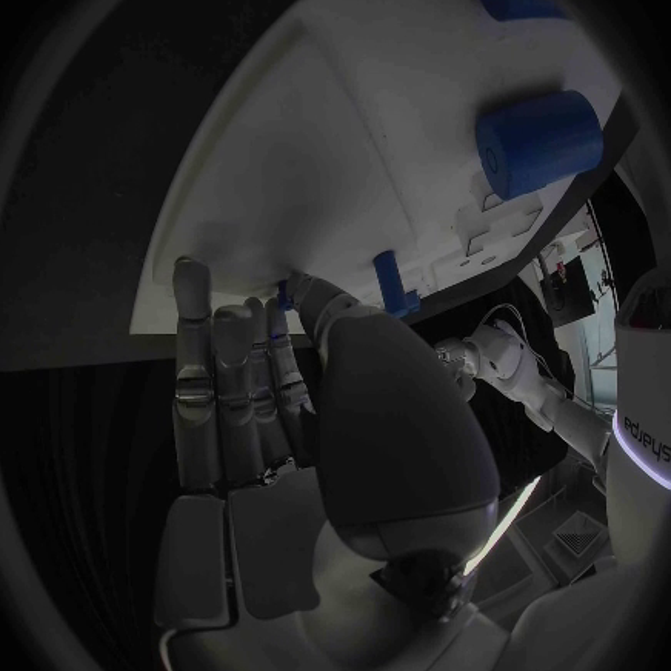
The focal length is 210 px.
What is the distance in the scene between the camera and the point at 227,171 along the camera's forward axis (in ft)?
0.199

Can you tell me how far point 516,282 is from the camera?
3.703ft

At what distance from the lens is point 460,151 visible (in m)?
0.084

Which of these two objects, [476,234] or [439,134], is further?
[476,234]

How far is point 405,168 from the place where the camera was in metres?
0.093

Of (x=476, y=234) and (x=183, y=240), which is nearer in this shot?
(x=183, y=240)

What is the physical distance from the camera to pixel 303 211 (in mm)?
96

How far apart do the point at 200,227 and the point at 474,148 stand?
145 millimetres

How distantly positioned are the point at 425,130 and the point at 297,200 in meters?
0.066

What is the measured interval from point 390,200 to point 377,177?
0.87 inches

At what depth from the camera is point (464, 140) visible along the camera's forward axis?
0.078 m

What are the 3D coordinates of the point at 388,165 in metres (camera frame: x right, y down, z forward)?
(0.026, -0.068, 0.088)

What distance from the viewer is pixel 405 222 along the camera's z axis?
0.439ft

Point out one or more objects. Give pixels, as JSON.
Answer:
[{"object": "small blue peg", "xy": [282, 296]}]

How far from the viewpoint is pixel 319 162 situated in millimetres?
73

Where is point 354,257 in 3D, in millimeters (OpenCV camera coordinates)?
(15, -49, 159)

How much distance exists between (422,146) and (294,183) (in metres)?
0.064

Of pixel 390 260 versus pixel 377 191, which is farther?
pixel 390 260
